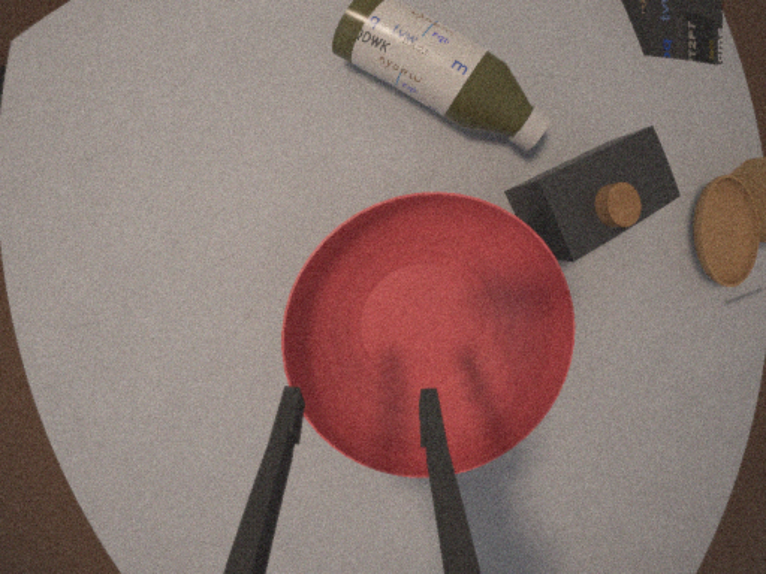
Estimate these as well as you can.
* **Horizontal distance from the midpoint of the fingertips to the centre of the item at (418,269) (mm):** 38
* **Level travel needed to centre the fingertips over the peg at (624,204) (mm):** 166
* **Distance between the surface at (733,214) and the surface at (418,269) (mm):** 319
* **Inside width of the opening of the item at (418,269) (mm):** 164
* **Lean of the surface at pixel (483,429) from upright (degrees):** 28
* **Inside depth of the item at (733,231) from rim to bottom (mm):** 20
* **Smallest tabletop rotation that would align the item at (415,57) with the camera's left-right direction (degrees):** 32
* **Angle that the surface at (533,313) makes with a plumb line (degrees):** 38
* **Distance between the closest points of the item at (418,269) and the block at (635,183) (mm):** 11
